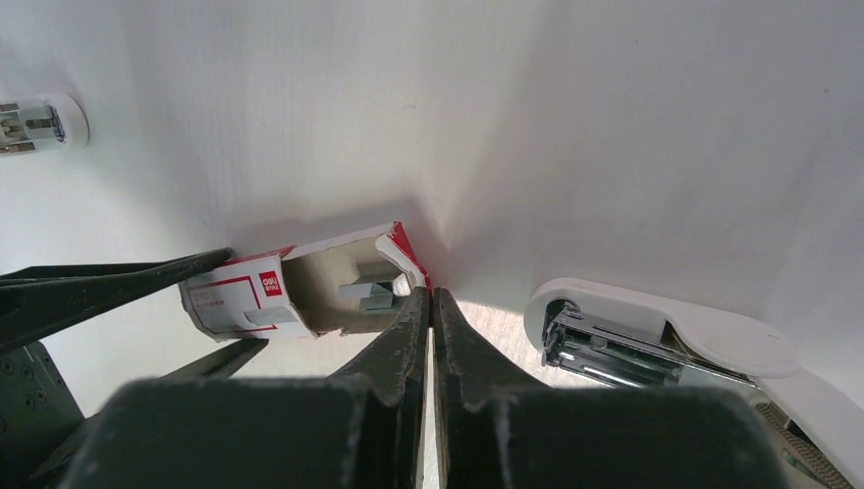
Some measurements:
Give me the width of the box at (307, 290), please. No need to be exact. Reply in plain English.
38 millimetres or so.
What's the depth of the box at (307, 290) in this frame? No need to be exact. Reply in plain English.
Maybe 173 millimetres.
